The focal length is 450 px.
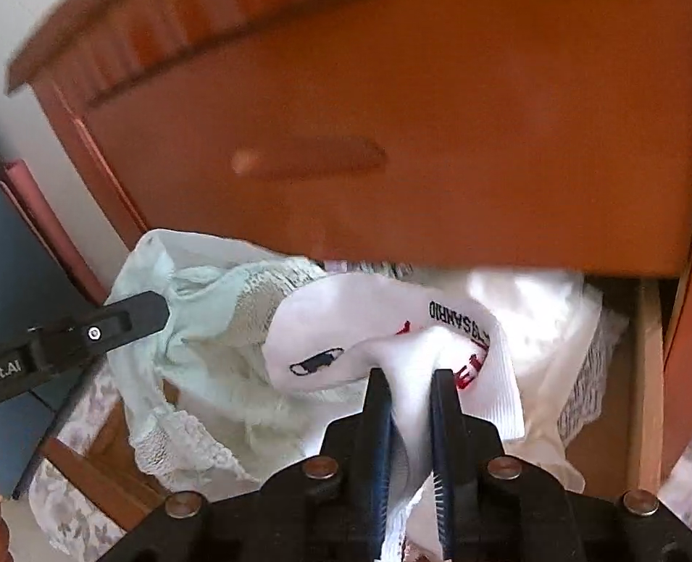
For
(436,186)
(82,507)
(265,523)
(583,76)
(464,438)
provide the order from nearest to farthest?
(265,523), (464,438), (583,76), (436,186), (82,507)

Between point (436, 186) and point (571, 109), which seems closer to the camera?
point (571, 109)

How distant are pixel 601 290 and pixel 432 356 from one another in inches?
7.79

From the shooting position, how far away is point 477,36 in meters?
0.14

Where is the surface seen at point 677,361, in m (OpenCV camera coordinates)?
(0.188, 0.050, 0.201)

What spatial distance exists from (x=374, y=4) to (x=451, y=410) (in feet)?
0.46

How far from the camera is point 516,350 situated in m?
0.23

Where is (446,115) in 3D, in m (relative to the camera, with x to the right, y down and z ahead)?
(0.039, -0.067, 0.166)

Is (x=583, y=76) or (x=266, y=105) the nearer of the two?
(x=583, y=76)

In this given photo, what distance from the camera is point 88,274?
60.14 inches

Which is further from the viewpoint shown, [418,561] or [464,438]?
[418,561]

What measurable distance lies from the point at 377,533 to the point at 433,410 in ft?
0.13

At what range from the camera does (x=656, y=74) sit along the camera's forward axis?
0.11 metres

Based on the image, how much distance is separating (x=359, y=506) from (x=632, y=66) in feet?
0.51

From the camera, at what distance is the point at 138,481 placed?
263 millimetres

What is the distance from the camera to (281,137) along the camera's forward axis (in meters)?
0.21

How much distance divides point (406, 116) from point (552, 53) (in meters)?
0.07

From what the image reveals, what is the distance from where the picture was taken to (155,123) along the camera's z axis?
24.4cm

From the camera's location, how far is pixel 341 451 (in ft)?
0.28

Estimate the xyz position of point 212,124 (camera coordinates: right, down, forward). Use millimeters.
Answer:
(-75, -84, 225)

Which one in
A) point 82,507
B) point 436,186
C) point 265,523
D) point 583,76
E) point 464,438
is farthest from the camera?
point 82,507

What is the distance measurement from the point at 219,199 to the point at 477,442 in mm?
232

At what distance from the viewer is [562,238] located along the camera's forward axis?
0.18 meters
